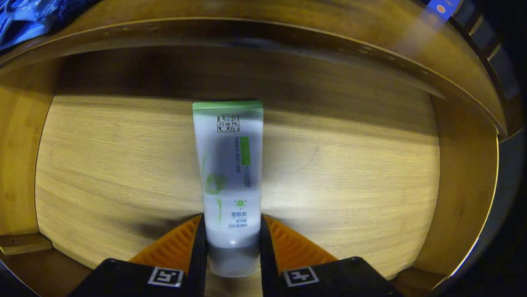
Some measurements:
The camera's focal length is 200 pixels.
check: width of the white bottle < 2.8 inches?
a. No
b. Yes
b
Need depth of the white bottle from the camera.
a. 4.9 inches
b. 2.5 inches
a
